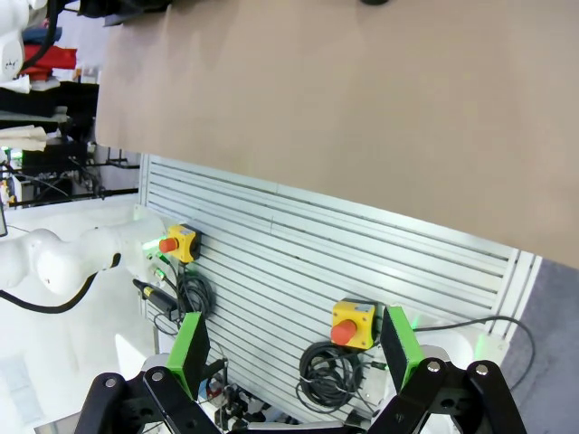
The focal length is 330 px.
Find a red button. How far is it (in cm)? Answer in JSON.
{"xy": [345, 330], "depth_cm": 54.6}
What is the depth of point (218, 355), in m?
0.886
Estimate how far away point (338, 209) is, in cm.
62.1
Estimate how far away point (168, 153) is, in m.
0.662
